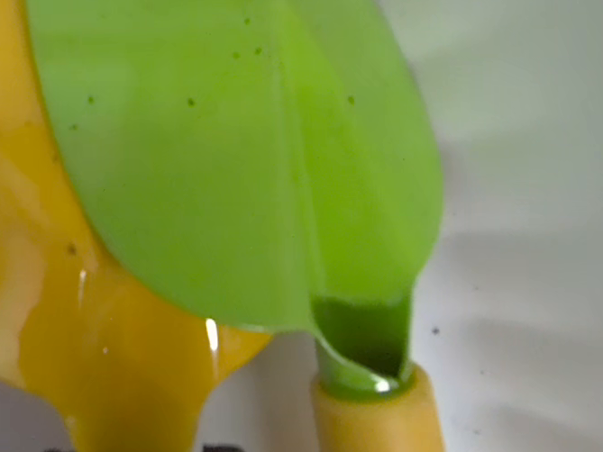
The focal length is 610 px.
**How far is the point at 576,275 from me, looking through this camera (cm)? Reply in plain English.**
Roughly 10.8 cm from the viewpoint.

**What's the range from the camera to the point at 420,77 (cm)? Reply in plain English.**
Somewhere near 11.8 cm.

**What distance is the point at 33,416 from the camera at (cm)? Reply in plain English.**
Roughly 10.2 cm.

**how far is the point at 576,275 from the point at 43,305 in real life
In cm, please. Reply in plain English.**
About 8.0 cm.

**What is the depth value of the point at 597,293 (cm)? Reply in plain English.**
It's 10.6 cm away.

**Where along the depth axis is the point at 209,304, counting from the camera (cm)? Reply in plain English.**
The point at 209,304 sits about 8.2 cm away.

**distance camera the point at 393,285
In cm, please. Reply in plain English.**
Roughly 10.1 cm from the viewpoint.

